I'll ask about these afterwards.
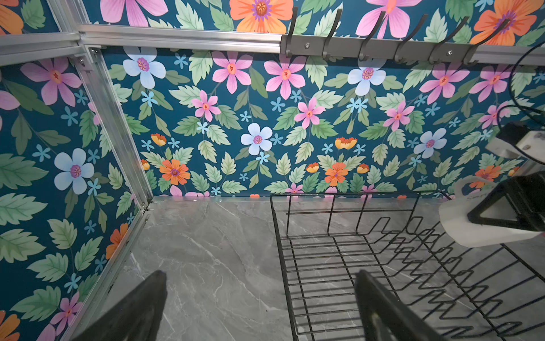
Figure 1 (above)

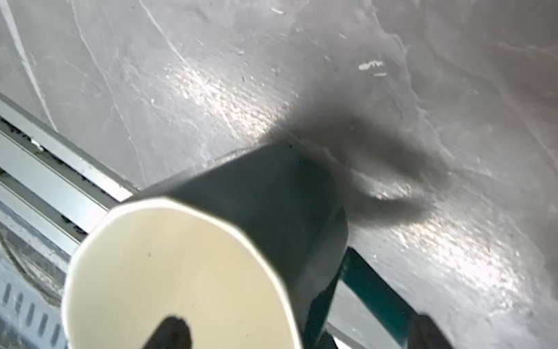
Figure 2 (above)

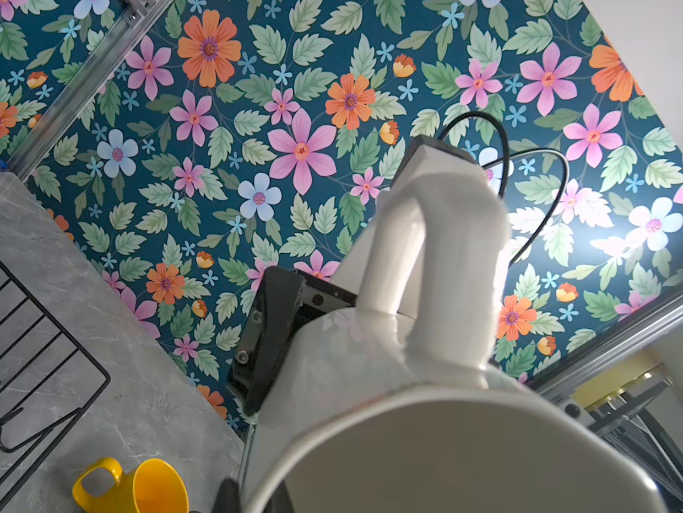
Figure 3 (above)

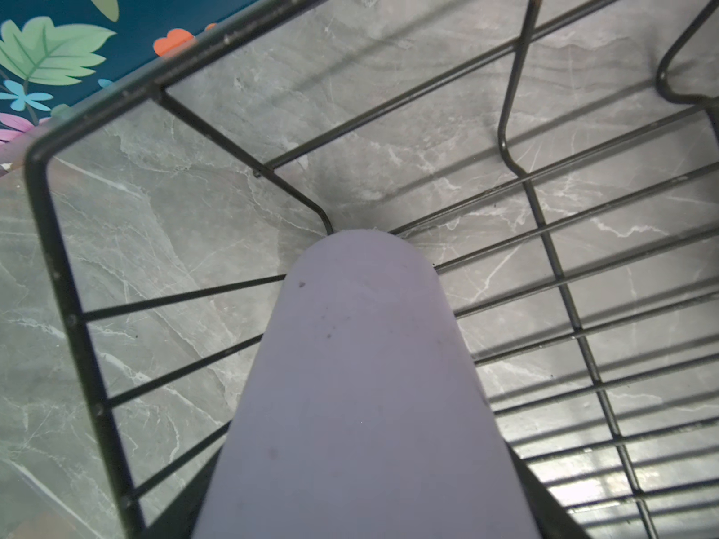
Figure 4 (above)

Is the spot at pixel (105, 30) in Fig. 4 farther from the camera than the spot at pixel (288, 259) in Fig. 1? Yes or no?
no
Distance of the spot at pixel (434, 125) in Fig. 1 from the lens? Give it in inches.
20.5
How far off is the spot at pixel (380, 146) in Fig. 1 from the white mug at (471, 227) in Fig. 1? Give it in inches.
11.0
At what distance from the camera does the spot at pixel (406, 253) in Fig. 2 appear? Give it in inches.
9.4
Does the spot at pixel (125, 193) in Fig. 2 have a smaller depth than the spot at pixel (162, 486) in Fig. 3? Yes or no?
yes
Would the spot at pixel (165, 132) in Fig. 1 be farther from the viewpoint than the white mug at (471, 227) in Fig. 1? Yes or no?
yes
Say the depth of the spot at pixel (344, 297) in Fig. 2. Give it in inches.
10.2
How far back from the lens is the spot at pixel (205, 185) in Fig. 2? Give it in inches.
6.1
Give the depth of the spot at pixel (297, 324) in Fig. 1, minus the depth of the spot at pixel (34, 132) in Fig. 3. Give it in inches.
-11.0
